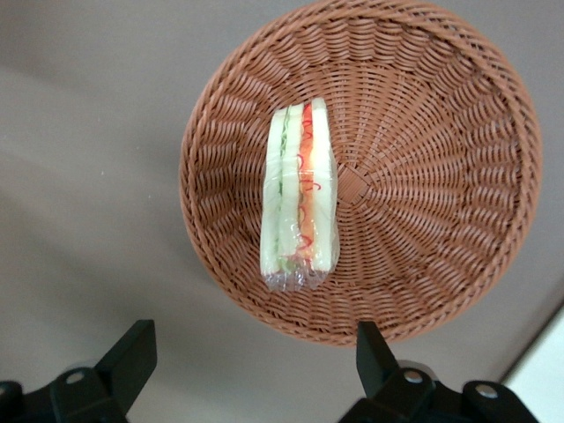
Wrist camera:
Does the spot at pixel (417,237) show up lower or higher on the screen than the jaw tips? Higher
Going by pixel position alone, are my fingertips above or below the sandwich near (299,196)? Below
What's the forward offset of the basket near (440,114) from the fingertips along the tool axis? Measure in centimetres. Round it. About 16 centimetres
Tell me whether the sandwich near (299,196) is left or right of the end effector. Right
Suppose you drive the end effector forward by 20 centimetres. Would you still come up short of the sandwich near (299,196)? No
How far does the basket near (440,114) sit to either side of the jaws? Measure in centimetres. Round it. 15 centimetres to the right
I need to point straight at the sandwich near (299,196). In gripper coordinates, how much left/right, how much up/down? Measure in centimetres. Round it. 2 centimetres to the right; 5 centimetres up
